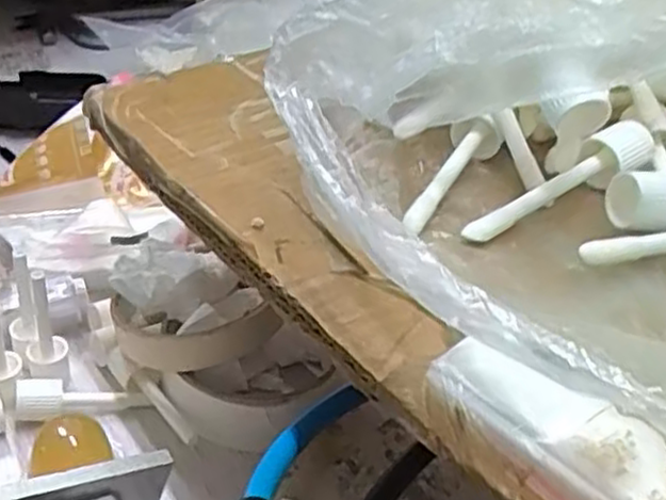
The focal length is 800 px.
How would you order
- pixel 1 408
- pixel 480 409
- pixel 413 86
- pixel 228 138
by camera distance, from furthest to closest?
1. pixel 1 408
2. pixel 228 138
3. pixel 413 86
4. pixel 480 409

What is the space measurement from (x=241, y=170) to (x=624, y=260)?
5.24 inches

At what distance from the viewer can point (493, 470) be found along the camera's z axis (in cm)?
18.1

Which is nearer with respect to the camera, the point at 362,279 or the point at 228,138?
the point at 362,279

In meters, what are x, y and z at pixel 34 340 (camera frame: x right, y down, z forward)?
(-0.142, 0.043, 0.370)

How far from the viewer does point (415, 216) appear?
0.258 m

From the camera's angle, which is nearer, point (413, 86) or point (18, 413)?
point (413, 86)

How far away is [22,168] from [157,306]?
151 millimetres

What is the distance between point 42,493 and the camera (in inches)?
8.84

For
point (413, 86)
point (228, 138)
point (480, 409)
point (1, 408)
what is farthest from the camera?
point (1, 408)

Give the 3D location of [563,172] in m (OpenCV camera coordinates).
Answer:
(0.076, -0.026, 0.274)

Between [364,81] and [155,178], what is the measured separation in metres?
0.085

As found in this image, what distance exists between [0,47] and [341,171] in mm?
566

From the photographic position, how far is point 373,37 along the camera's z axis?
251 mm

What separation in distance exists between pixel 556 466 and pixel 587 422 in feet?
0.045

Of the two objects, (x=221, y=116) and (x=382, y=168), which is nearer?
(x=382, y=168)

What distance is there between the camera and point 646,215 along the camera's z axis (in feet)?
0.832

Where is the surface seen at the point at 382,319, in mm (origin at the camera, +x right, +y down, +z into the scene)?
(13, 19, 224)

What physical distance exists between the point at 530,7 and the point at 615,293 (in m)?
0.083

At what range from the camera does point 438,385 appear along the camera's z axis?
0.196 meters

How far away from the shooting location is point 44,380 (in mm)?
353

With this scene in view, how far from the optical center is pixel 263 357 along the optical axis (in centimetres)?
38.8

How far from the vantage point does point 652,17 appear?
0.723ft
